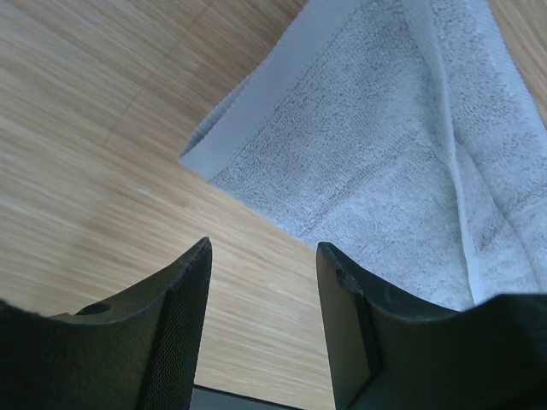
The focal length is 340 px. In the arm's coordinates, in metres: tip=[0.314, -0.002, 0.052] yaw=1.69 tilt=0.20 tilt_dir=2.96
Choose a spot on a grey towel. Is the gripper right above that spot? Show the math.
Grey towel: pixel (385, 136)
Where the gripper would land: (263, 204)
Gap right in the image ~ 0.058 m
Gap up in the image ~ 0.035 m
Image right, in the arm's axes = (cos(yaw), sin(yaw)) = (cos(1.69), sin(1.69)) = (-0.119, 0.993)
Image up, in the arm's axes = (-sin(yaw), cos(yaw)) = (-0.993, -0.119)
Move = gap right * image right + gap up * image up = 0.058 * (-0.119, 0.993) + 0.035 * (-0.993, -0.119) = (-0.042, 0.053) m
New position = tip + move = (0.314, -0.002) + (-0.042, 0.053) = (0.272, 0.051) m
Distance to move = sqrt((-0.042)**2 + 0.053**2) = 0.068 m
Lined up (within 0.02 m)? 0.068 >= 0.02, so no
